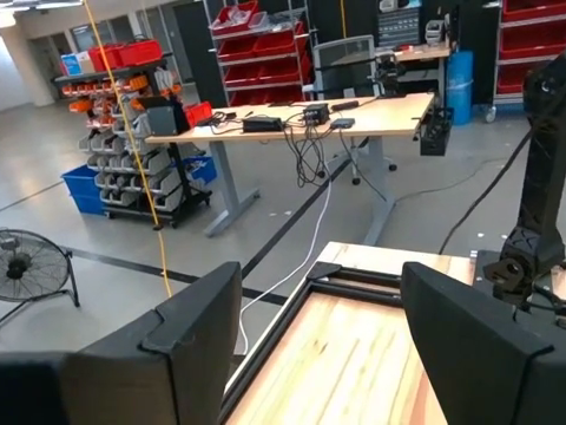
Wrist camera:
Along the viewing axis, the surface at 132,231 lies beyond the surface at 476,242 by 0.95 m.
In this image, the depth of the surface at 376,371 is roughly 0.60 m.
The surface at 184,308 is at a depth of 0.08 m.
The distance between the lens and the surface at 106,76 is 2.66 m.
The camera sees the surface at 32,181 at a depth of 4.57 m.
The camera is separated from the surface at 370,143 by 2.53 m.
